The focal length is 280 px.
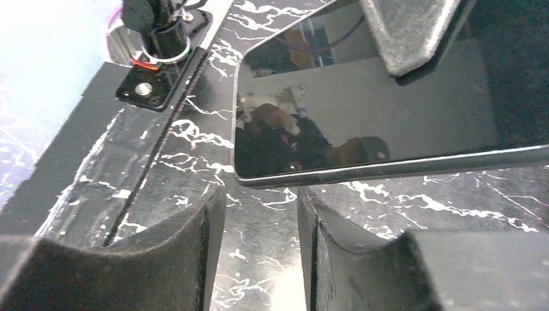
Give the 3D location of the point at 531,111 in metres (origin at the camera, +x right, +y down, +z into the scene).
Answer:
(0.058, -0.011, 0.063)

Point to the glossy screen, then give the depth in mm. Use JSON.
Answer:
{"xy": [362, 97], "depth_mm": 94}

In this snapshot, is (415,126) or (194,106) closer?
(415,126)

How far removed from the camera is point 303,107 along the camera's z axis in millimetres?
112

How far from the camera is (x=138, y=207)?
31.5 centimetres

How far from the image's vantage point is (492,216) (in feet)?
1.126

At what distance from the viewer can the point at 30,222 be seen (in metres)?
0.298

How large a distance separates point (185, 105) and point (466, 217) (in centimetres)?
38.5

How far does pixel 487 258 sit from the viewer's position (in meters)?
0.032

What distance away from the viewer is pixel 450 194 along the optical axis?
0.352m

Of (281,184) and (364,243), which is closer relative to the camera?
(364,243)

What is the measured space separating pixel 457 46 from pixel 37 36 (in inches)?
21.41

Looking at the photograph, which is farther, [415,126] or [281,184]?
[281,184]

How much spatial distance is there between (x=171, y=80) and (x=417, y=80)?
37.1 cm

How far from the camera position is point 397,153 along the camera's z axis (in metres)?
0.083

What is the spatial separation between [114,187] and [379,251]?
0.348 meters

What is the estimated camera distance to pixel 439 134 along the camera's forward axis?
7.5cm

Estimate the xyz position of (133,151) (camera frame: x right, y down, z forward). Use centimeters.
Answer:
(-17.5, -0.9, 34.5)
